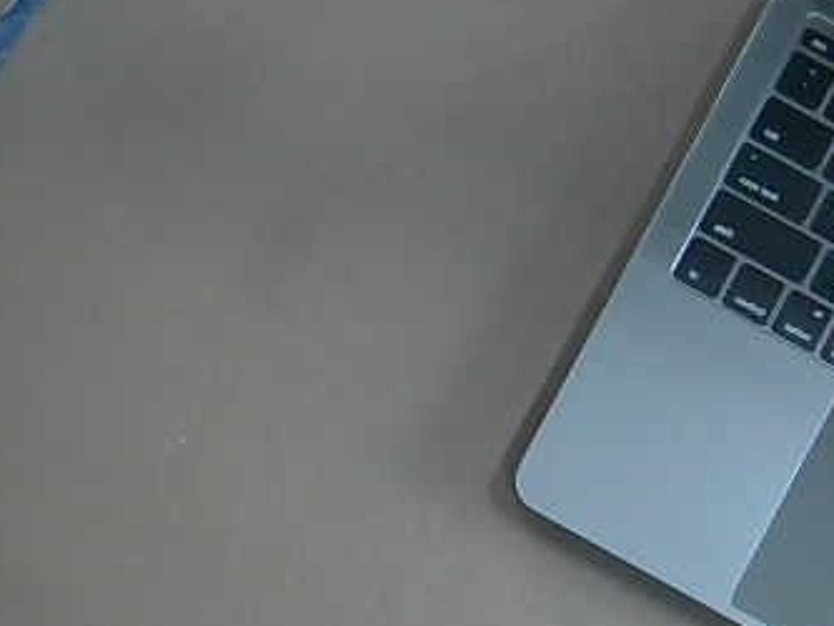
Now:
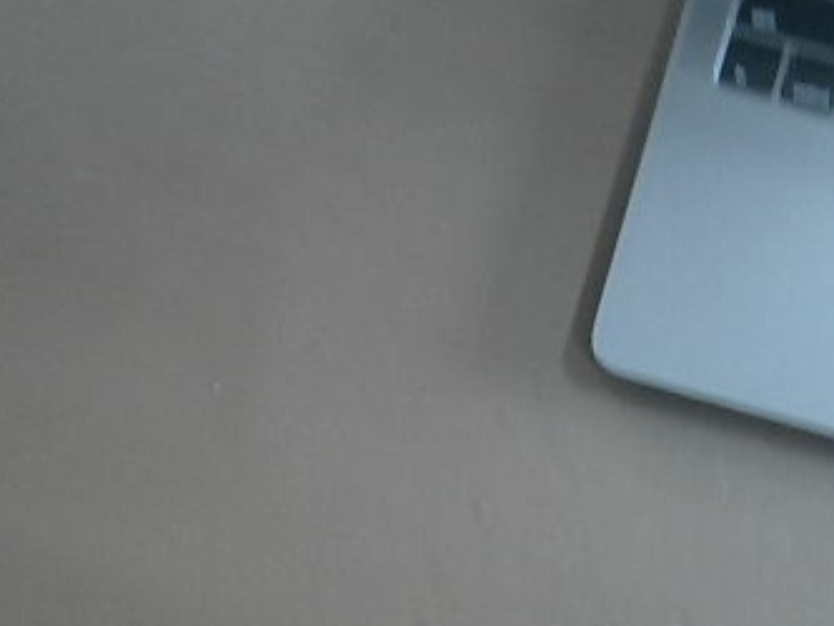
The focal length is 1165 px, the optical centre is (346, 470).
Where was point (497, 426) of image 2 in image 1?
[416, 530]
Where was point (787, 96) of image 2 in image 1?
[730, 301]
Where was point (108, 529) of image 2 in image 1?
[56, 542]
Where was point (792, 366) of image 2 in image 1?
[682, 537]
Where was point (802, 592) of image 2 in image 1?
out of view
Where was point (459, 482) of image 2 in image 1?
[372, 571]
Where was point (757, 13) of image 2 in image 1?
[718, 225]
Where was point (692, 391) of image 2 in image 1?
[591, 539]
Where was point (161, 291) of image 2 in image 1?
[151, 346]
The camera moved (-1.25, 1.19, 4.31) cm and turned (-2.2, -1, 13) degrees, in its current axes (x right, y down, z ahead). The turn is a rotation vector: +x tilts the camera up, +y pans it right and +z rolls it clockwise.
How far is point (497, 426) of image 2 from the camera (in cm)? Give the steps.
In image 1: (416, 530)
Lens distortion: small
Corrected for the turn = (416, 530) rotated by (2.2, 1, -13) degrees = (443, 466)
Shift in x = 443 − 497 = -54 px
Pixels from centre = 443 − 346 = 97 px
Depth = (focal length × move right − pixels from centre × move ahead) ÷ shift = (1165 × (-1.25) − 97 × 4.31) ÷ (-54) = (-1456.25 − 418.07) ÷ (-54) = -1874.32 ÷ (-54) = 34.7 cm
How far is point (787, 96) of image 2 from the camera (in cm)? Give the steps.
In image 1: (730, 301)
Lens distortion: small
Corrected for the turn = (730, 301) rotated by (2.2, 1, -13) degrees = (702, 169)
Shift in x = 702 − 787 = -85 px
Pixels from centre = 702 − 346 = 356 px
Depth = (focal length × move right − pixels from centre × move ahead) ÷ shift = (1165 × (-1.25) − 356 × 4.31) ÷ (-85) = (-1456.25 − 1534.36) ÷ (-85) = -2990.61 ÷ (-85) = 35.2 cm
